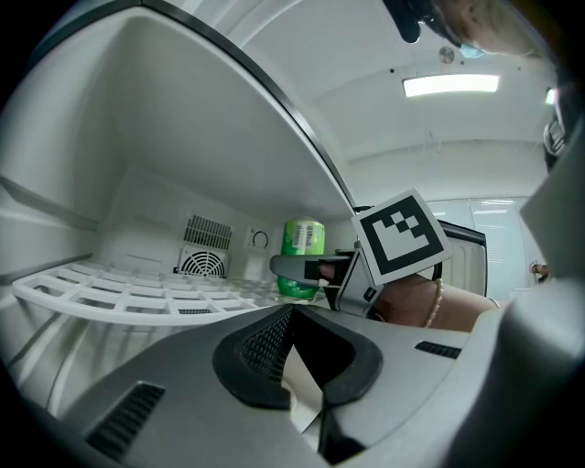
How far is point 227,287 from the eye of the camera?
177 mm

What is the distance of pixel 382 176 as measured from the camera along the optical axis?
224.6 cm

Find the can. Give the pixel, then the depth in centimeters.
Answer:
[303,239], 18.2 centimeters

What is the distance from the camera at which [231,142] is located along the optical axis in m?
0.111

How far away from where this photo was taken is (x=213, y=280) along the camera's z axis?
201 millimetres

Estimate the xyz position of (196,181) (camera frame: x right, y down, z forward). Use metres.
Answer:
(-0.146, -0.079, 0.178)

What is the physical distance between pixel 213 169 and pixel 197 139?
0.165 feet

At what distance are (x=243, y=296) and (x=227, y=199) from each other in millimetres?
171

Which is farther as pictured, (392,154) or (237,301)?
(392,154)

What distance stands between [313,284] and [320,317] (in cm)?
5.8

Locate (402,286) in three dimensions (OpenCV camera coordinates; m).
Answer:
(0.087, 0.041, 0.088)

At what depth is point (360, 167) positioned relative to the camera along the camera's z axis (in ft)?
8.147

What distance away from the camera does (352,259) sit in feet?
0.359

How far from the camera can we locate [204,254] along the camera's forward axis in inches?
8.64

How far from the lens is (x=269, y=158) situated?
132mm

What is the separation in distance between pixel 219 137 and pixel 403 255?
18.3 centimetres

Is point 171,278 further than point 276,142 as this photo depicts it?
Yes

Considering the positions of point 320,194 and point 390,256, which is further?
point 320,194
